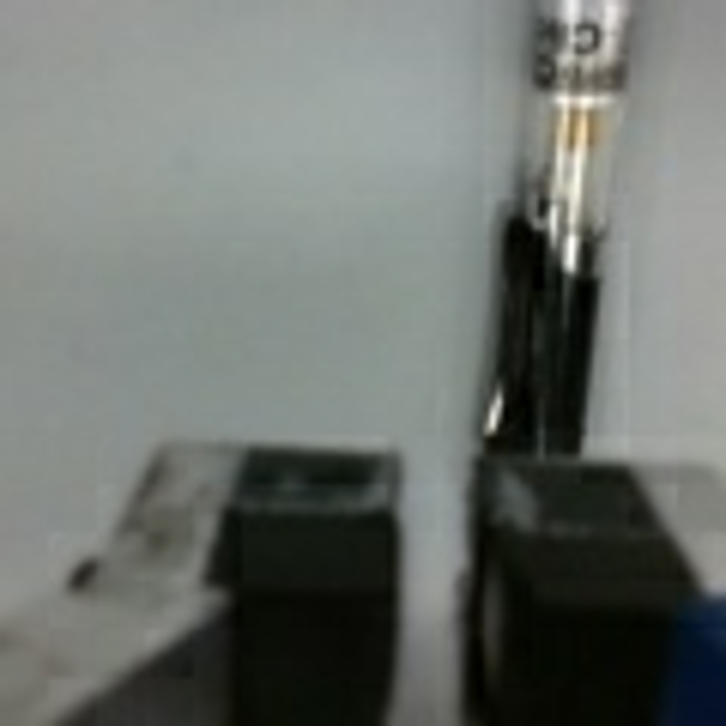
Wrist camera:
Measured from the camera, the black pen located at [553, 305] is 0.135 metres away.
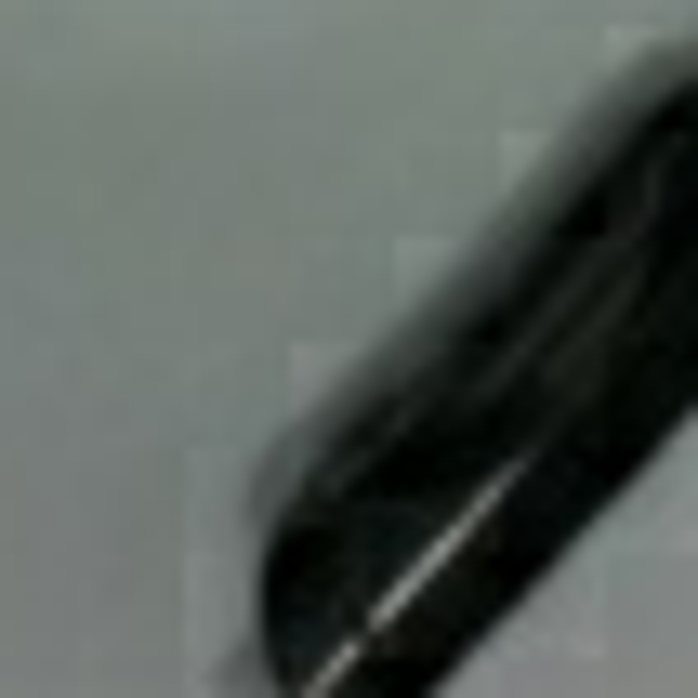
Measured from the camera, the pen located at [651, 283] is 0.122 metres away.
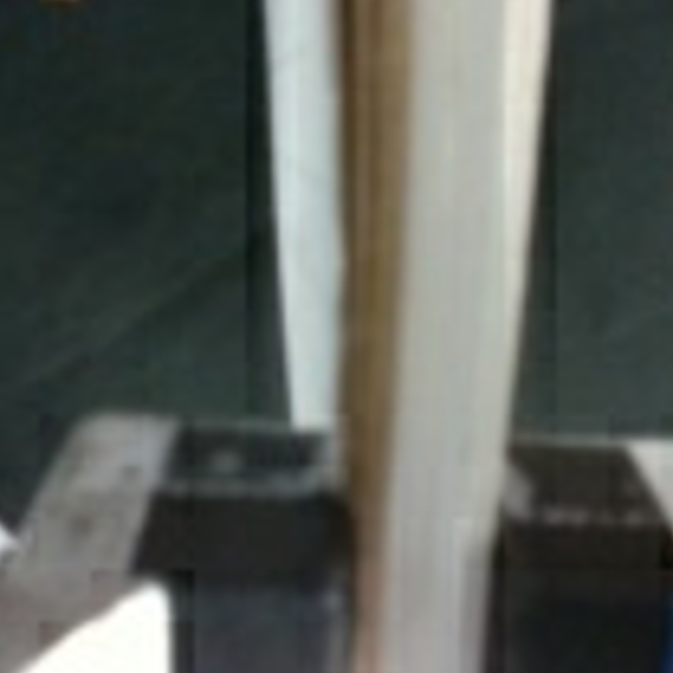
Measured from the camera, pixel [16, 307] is 0.678 metres away.
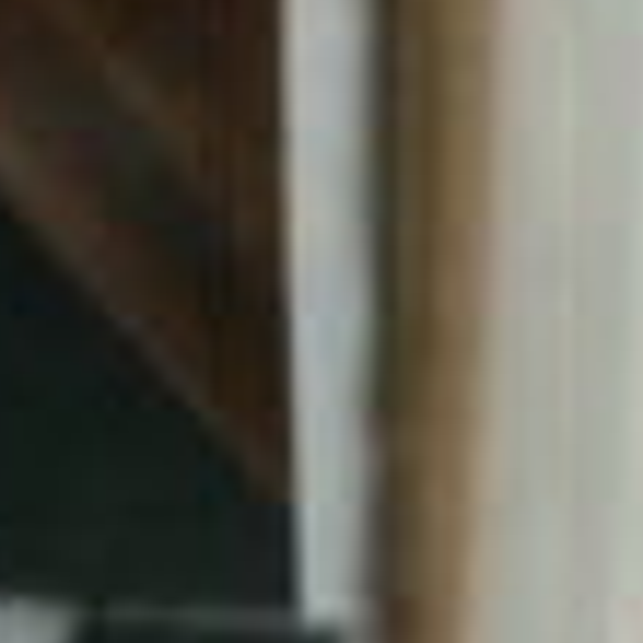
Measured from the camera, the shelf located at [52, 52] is 0.381 metres away.
